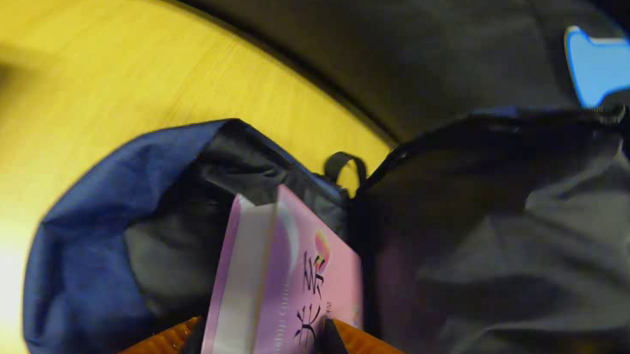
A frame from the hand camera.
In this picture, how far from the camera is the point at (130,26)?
Approximately 19.8 cm.

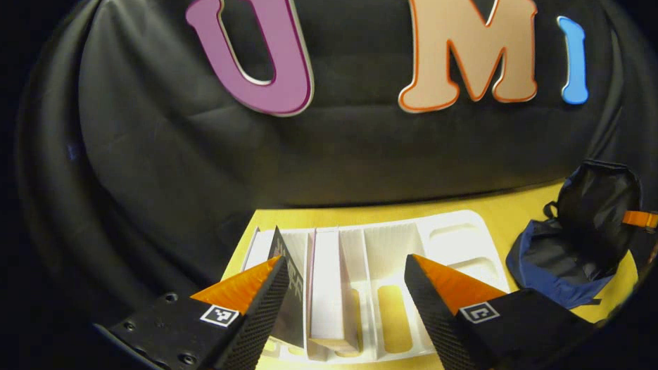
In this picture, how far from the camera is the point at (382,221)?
Approximately 54.9 cm.

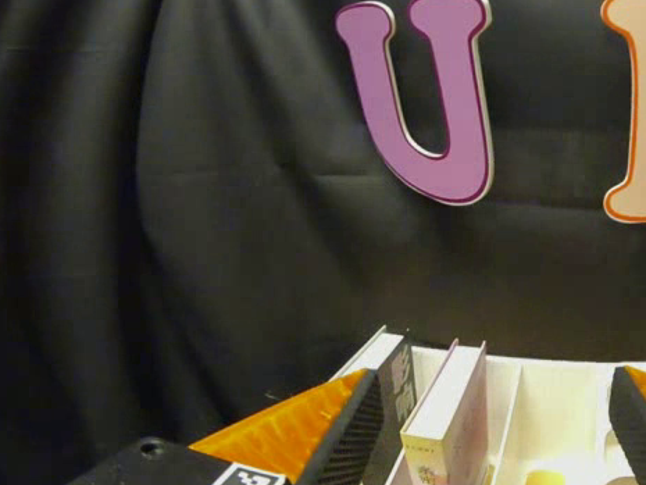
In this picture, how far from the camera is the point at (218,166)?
Approximately 68.6 cm.

